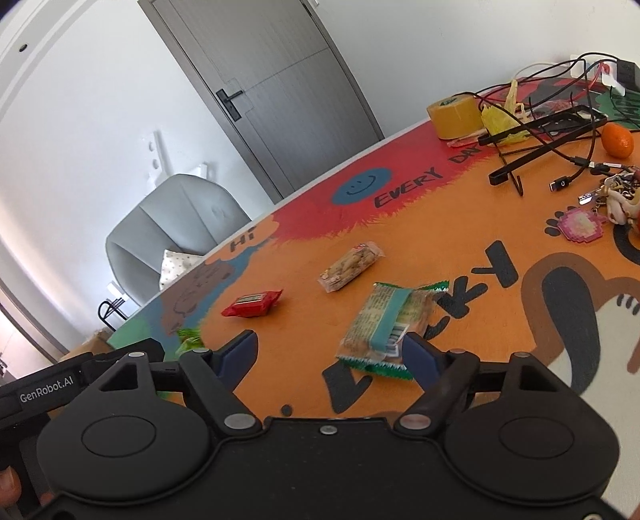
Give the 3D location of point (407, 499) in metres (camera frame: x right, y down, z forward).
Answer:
(0.013, 0.038, 0.036)

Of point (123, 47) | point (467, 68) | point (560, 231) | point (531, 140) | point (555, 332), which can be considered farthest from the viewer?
point (123, 47)

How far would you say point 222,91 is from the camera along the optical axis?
60.09 inches

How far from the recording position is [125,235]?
80.3cm

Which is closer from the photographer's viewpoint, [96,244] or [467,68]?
[467,68]

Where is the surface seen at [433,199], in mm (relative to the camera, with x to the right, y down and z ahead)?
(115, -70, 308)

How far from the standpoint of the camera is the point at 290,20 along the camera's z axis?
138.6 cm

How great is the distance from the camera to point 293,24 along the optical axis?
140.5cm

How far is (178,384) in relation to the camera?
81mm

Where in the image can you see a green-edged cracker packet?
(384, 324)

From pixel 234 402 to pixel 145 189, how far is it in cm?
207.5

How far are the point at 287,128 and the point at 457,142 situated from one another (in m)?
1.594

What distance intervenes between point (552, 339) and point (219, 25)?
6.750 ft

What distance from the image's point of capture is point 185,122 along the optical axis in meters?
1.557

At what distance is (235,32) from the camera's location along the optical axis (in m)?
1.348

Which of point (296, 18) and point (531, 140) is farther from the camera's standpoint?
point (296, 18)

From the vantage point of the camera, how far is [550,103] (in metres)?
0.297

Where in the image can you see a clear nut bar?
(350, 266)

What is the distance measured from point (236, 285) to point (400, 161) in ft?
0.971
